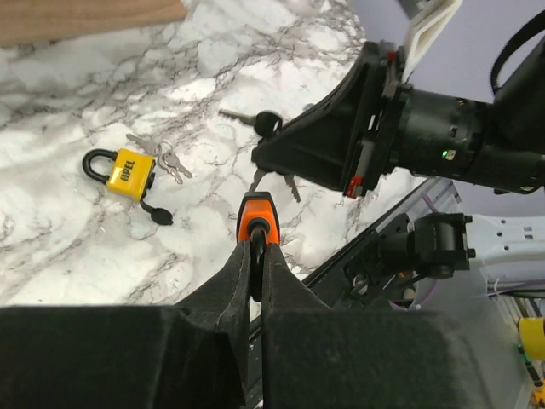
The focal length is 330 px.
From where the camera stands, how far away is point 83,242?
12.72 inches

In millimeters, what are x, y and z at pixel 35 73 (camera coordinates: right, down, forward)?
(-240, -135, 331)

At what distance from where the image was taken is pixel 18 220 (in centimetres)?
29.8

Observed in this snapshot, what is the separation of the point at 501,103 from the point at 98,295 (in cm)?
36.3

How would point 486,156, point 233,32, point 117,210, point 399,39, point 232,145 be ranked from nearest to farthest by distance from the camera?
point 486,156
point 117,210
point 232,145
point 233,32
point 399,39

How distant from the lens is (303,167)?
0.905 feet

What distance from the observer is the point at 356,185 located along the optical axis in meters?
0.249

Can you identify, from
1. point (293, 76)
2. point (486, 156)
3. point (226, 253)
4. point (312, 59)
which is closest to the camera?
point (486, 156)

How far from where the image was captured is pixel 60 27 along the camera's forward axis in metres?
0.343

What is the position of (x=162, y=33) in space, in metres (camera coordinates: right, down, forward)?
(-0.144, -0.223, 0.422)

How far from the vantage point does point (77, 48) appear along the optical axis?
14.16 inches

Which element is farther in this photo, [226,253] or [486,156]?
[226,253]

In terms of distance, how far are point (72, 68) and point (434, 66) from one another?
63.5cm

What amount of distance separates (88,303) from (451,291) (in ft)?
2.099

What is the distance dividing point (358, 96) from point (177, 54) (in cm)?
30.1

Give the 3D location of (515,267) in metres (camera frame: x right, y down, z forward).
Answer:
(0.512, 0.124, 0.701)

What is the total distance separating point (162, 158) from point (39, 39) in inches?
6.47

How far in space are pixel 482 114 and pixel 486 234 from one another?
0.877 ft

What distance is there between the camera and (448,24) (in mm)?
617

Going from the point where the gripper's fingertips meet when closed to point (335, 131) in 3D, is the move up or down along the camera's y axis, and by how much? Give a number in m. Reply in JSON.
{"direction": "up", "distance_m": 0.076}

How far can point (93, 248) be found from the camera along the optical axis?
327mm

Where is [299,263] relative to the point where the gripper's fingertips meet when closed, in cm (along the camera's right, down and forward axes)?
(4.1, 5.8, 31.7)

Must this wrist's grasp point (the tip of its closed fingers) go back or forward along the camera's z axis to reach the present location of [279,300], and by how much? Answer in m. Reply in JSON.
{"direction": "back", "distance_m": 0.066}

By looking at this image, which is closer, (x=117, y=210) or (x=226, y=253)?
(x=117, y=210)

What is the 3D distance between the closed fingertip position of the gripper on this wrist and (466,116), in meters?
0.171

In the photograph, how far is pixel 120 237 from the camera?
0.343 meters

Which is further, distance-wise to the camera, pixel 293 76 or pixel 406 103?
pixel 293 76
